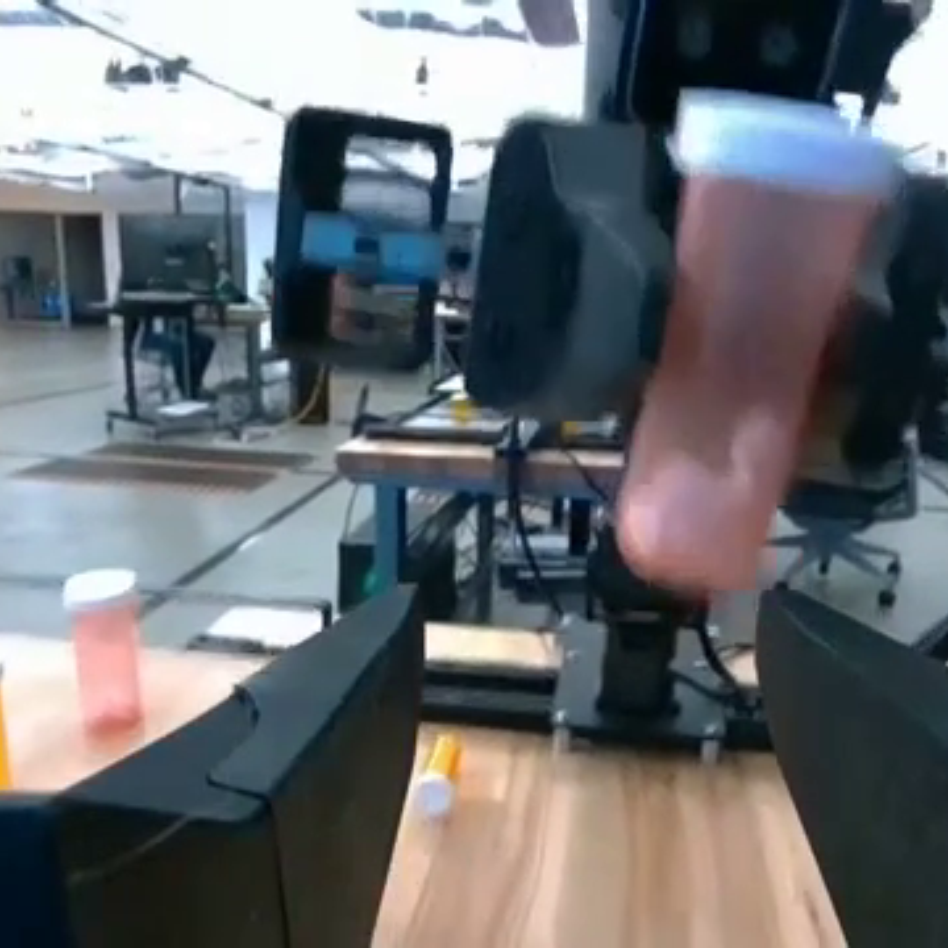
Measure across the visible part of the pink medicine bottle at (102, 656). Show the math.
Physical size ≈ 6.7 cm
Endpoints: (100, 569), (105, 730)
Size in the image = √((105 − 100)² + (730 − 569)²) = 161 px
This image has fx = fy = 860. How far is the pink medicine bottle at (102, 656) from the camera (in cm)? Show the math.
Distance from the camera = focal length × physical size ÷ size in the image = 860 × 6.7 ÷ 161 = 35.8 cm
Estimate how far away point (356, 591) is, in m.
2.147
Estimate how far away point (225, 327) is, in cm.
573.6
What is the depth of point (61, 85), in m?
4.892
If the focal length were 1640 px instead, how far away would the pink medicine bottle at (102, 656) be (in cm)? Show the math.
Distance from the camera = focal length × physical size ÷ size in the image = 1640 × 6.7 ÷ 161 = 68.2 cm
